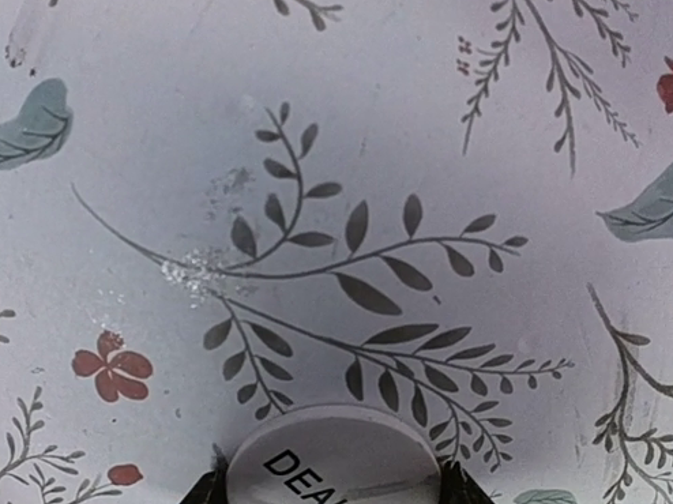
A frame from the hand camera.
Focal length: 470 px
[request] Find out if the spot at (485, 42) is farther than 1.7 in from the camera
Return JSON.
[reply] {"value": true}
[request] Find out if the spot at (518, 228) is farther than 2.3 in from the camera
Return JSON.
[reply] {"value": true}
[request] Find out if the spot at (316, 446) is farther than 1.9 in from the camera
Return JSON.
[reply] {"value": true}
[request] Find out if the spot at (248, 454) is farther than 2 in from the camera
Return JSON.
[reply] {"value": true}
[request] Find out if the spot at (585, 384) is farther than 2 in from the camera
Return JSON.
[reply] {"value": true}
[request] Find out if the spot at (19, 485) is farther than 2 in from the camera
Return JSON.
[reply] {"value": true}
